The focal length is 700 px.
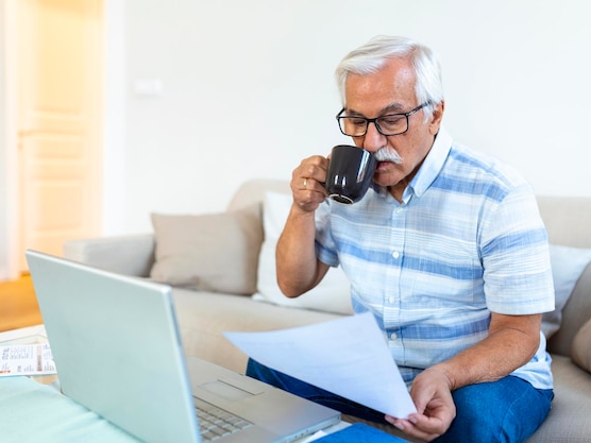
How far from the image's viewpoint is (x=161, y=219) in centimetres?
261

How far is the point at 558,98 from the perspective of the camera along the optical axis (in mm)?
2218

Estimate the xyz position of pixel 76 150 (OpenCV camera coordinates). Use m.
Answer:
(-1.53, -0.50, 4.85)

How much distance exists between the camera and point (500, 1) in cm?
233

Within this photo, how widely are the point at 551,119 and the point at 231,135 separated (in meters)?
1.51

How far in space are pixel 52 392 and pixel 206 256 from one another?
4.64ft

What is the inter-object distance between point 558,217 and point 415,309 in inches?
32.8

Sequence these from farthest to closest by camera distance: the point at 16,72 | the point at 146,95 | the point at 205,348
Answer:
1. the point at 16,72
2. the point at 146,95
3. the point at 205,348

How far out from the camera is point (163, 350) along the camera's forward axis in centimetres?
75

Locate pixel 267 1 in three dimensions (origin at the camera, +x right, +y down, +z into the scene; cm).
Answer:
(-12, -96, 305)

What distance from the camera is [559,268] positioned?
1.83 metres

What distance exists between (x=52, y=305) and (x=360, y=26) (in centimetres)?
206

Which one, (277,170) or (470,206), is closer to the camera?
(470,206)

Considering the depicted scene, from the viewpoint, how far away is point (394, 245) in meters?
1.40

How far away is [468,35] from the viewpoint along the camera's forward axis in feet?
7.92

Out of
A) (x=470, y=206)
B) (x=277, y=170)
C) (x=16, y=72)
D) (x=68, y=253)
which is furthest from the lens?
(x=16, y=72)

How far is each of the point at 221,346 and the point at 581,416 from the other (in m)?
1.01

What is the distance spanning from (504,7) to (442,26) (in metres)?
0.23

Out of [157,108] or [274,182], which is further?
[157,108]

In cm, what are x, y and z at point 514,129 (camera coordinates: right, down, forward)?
(73, -31, 232)

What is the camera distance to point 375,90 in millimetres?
1307

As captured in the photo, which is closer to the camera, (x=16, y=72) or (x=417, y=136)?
(x=417, y=136)

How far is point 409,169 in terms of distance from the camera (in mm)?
1354
